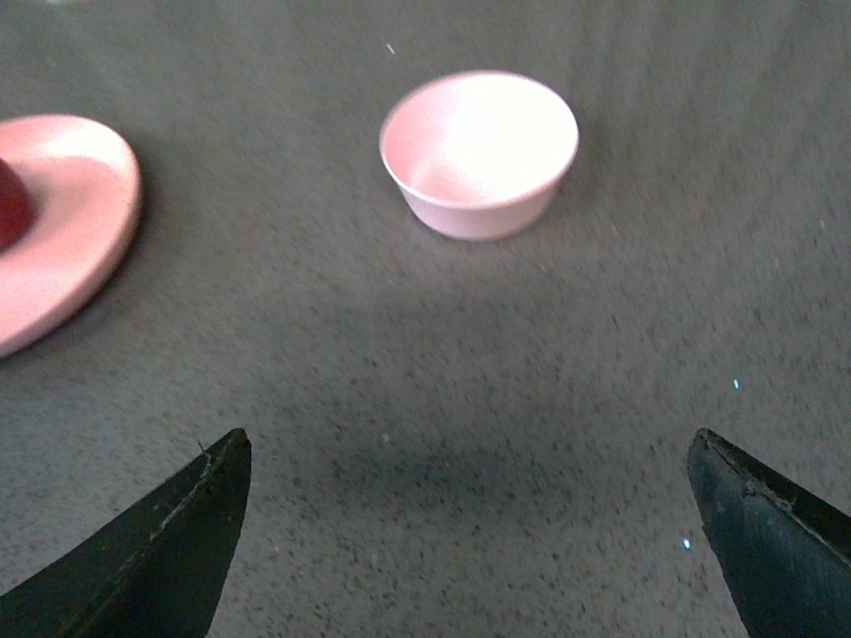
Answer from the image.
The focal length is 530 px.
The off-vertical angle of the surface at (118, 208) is 61°.
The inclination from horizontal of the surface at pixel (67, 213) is 2°.
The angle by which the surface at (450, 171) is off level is 3°.
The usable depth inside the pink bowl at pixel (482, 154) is 42 millimetres.
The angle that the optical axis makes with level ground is 57°.
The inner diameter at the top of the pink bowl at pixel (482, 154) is 115 millimetres.
